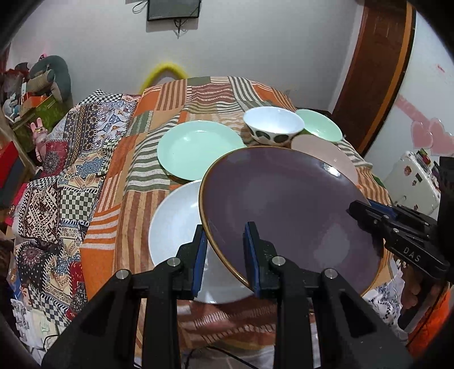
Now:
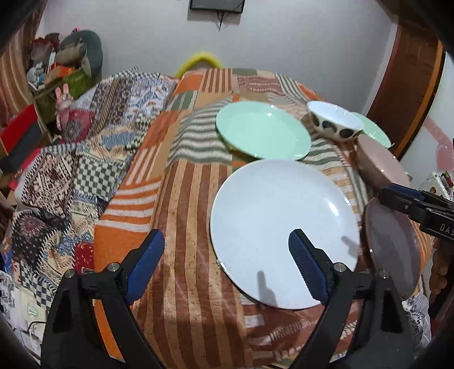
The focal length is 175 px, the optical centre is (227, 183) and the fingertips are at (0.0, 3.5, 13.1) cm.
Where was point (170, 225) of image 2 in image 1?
[124, 245]
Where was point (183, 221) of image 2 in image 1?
[131, 242]
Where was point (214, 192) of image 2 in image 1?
[153, 215]
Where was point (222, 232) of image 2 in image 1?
[156, 246]
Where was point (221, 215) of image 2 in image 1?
[157, 232]
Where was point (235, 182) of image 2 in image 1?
[167, 206]
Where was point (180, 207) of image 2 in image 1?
[129, 231]
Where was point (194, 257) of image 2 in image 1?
[139, 266]
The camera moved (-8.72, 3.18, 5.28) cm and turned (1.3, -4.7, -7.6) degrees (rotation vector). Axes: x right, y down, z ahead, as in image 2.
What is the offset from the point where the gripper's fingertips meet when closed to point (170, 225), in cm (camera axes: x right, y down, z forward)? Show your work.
Match in image 1: (124, 245)
Lens distortion: too large to triangulate
Estimated depth ≈ 17.6 cm
Right of the camera ≈ -6.2 cm
Down from the camera ≈ 4.4 cm
Offset = (right, down, depth) − fingertips = (-6.2, 4.4, 17.6) − (0.0, 3.5, 13.1) = (-6.2, 0.9, 4.5) cm
Would closing now pinch that exact spot? no
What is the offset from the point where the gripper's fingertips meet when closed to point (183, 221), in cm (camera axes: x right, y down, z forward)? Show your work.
Match in image 1: (131, 242)
Lens distortion: too large to triangulate
Estimated depth ≈ 17.8 cm
Right of the camera ≈ -4.7 cm
Down from the camera ≈ 4.0 cm
Offset = (right, down, depth) − fingertips = (-4.7, 4.0, 17.8) − (0.0, 3.5, 13.1) = (-4.7, 0.5, 4.7) cm
Would closing now pinch that exact spot? no
